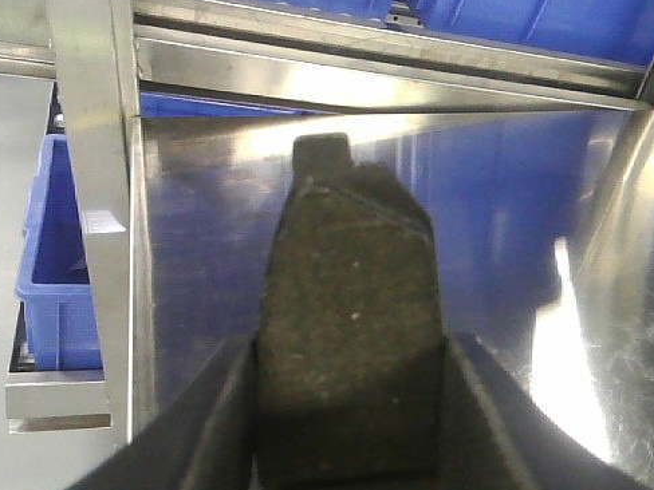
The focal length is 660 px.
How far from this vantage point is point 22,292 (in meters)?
0.808

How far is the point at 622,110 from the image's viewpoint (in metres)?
0.723

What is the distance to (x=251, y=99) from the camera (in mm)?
628

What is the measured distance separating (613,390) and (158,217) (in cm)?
32.8

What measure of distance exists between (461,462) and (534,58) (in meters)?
0.686

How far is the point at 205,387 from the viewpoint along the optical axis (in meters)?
0.099

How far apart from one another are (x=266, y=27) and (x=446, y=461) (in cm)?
57.0

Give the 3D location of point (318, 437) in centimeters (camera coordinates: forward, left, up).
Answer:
(11.4, 0.1, -3.3)

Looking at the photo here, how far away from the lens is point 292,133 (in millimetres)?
597

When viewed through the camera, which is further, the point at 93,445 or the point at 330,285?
the point at 93,445

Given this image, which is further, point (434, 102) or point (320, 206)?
point (434, 102)

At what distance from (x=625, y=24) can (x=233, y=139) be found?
49.9 cm

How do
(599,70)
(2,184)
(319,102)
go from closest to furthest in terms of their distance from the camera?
1. (319,102)
2. (599,70)
3. (2,184)

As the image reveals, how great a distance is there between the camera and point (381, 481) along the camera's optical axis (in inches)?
4.66

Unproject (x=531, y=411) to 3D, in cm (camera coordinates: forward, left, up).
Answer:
(9.1, -2.8, -2.3)

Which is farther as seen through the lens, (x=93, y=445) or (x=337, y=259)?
(x=93, y=445)

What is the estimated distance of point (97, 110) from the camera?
22.64 inches

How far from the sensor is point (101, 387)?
91.5 centimetres

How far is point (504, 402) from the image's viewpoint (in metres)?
0.092

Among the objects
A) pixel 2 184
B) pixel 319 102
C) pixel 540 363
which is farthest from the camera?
pixel 2 184

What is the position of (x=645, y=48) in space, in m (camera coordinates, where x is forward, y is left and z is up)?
(0.785, -0.388, 0.239)

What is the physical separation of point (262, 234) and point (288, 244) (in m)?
0.375

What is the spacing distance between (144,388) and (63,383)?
0.590 m
